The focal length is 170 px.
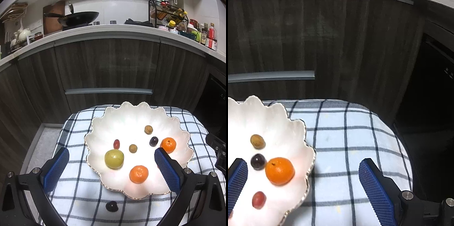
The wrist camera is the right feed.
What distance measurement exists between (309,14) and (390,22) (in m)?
0.29

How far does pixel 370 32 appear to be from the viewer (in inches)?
21.90

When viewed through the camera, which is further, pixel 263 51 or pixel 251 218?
pixel 263 51

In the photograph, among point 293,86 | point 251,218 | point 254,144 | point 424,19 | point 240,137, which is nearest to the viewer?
point 251,218

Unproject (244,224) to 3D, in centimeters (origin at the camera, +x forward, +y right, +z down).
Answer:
(18.1, -13.3, 17.0)

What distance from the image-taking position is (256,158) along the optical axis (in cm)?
25.1

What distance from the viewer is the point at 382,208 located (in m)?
0.08

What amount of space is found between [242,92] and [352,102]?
0.49 m

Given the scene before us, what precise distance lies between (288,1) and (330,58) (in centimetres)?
25.8

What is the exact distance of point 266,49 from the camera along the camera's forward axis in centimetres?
52.9

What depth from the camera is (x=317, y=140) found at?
33.6 centimetres

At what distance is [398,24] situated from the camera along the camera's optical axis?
54.8cm

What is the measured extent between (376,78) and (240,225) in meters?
0.68

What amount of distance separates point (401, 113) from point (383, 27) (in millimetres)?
396

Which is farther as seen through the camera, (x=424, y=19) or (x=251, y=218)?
(x=424, y=19)

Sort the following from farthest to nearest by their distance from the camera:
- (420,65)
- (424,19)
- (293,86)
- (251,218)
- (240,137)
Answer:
1. (293,86)
2. (420,65)
3. (424,19)
4. (240,137)
5. (251,218)

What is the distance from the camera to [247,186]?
0.765ft

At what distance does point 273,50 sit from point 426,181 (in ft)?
2.50

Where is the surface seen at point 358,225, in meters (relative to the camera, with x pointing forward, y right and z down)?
(0.221, 0.037, 0.171)

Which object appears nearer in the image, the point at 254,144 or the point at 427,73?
the point at 254,144

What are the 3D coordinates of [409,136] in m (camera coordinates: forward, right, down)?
(0.712, 0.312, 0.101)

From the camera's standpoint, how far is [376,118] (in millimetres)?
402

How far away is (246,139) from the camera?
29.8cm
